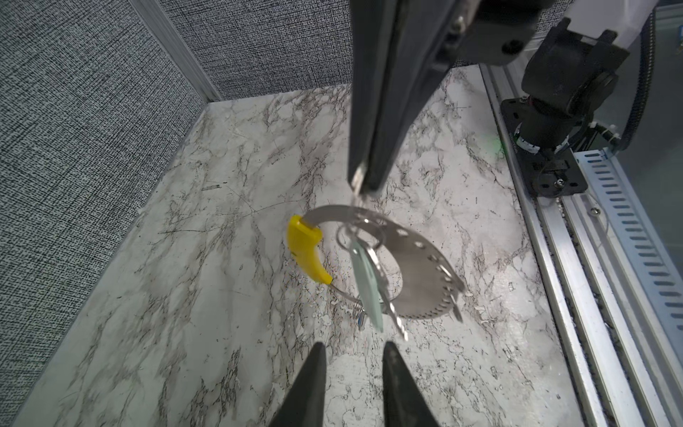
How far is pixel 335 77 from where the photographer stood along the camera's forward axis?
2.133 feet

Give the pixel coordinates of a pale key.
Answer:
(365,285)

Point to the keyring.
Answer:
(417, 259)

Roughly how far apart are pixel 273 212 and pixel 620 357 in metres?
0.477

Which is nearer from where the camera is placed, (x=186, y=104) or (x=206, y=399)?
(x=206, y=399)

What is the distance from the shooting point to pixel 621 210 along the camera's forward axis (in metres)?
0.312

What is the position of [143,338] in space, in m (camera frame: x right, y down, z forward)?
(-0.313, 0.167, 0.357)

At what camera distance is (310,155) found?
1.587ft

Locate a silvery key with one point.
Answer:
(391, 310)

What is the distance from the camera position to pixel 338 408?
26.8cm

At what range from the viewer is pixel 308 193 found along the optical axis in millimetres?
433

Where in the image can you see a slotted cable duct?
(636, 228)

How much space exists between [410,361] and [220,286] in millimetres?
297

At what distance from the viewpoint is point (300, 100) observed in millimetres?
590

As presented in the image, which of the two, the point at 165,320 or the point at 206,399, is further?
the point at 165,320

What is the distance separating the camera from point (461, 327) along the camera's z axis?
0.284 metres

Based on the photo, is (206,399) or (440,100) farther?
(440,100)

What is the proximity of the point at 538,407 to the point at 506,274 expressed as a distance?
128 millimetres

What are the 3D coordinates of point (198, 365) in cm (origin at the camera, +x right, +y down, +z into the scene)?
(-20.7, 18.4, 32.1)

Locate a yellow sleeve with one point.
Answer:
(305,247)

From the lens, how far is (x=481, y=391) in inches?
9.87

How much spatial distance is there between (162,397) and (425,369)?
1.113ft
